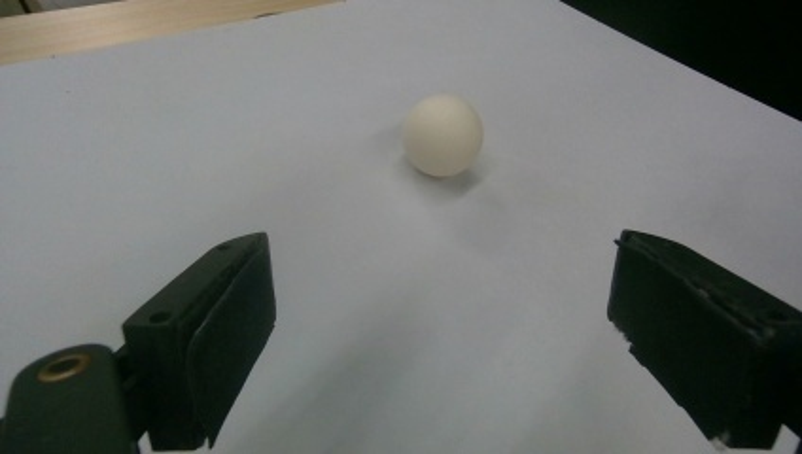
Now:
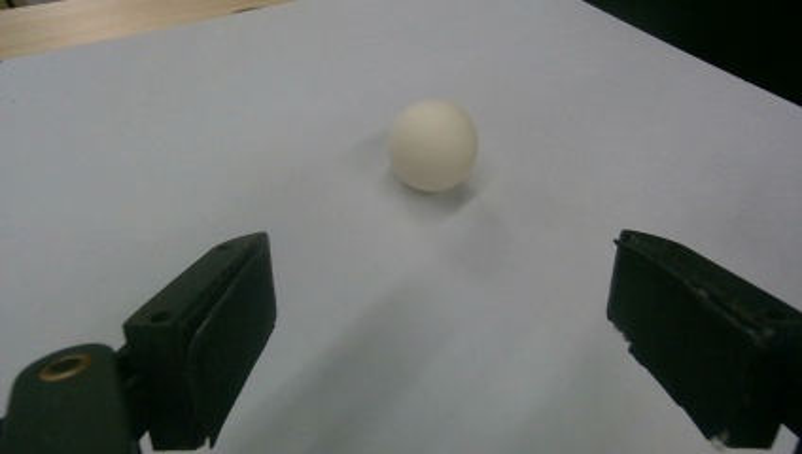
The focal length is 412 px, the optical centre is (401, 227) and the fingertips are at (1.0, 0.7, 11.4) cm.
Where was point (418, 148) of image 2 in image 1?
[431, 137]
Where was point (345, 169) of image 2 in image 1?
[361, 158]
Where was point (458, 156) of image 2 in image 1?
[466, 145]
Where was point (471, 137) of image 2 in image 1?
[478, 129]
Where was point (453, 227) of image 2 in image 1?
[460, 209]
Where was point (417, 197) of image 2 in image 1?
[427, 183]
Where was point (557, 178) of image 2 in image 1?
[556, 170]
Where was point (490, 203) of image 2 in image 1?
[495, 189]
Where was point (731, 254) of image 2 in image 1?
[715, 244]
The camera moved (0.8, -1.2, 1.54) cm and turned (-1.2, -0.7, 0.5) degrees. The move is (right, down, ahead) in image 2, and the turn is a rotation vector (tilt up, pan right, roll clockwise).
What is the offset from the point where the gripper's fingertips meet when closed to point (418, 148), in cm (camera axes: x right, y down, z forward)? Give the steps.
In image 1: (431, 137)
Lens distortion: small, but there's too little parallax to triangulate reliably
Depth by eye ≈ 16.7 cm
Right of the camera = (x - centre x) × depth / focal length = (418 - 401) × 16.7 / 412 = 0.7 cm
Down from the camera = (y - centre y) × depth / focal length = (148 - 227) × 16.7 / 412 = -3.2 cm
From the fingertips = (right, down, depth) - fingertips = (0.7, -3.2, 16.7) - (1.0, 0.7, 11.4) = (-0.3, -3.9, 5.3) cm
Between the fingers? no
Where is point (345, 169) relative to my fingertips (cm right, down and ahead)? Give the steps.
In image 1: (361, 158)
Lens distortion: small
Corrected for the turn = (361, 158) rotated by (1.2, 0.7, -0.5) degrees = (365, 150)
Shift in x = 365 - 345 = 20 px
Pixels from centre = 365 - 401 = -36 px
Depth = (focal length × move right - pixels from centre × move ahead) / shift = (412 × 0.8 - (-36) × 1.54) / 20 = (329.6 - (-55.44)) / 20 = 385.04 / 20 = 19.3 cm
Right of the camera = (x - centre x) × depth / focal length = (345 - 401) × 19.3 / 412 = -2.6 cm
Down from the camera = (y - centre y) × depth / focal length = (169 - 227) × 19.3 / 412 = -2.7 cm
From the fingertips = (right, down, depth) - fingertips = (-2.6, -2.7, 19.3) - (1.0, 0.7, 11.4) = (-3.6, -3.4, 7.9) cm
Between the fingers? no
